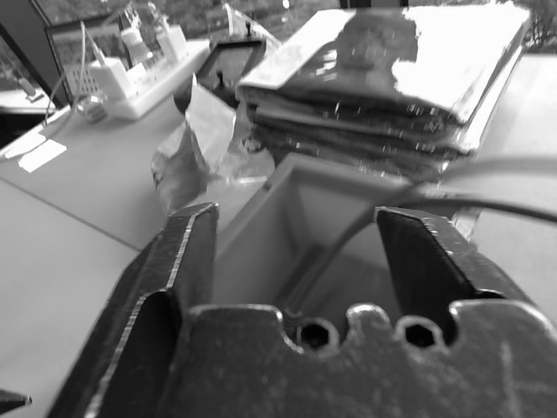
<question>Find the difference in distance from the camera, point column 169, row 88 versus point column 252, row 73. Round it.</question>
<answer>~22 centimetres</answer>
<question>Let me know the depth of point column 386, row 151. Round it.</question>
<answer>~28 centimetres</answer>
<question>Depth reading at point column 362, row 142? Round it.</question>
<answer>~29 centimetres</answer>
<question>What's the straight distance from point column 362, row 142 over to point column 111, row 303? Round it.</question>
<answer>~26 centimetres</answer>
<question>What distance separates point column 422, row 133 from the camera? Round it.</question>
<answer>~25 centimetres</answer>
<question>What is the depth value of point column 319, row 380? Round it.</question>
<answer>~5 centimetres</answer>
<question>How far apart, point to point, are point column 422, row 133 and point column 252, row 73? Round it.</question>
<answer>~19 centimetres</answer>
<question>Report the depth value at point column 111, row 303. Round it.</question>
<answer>~6 centimetres</answer>
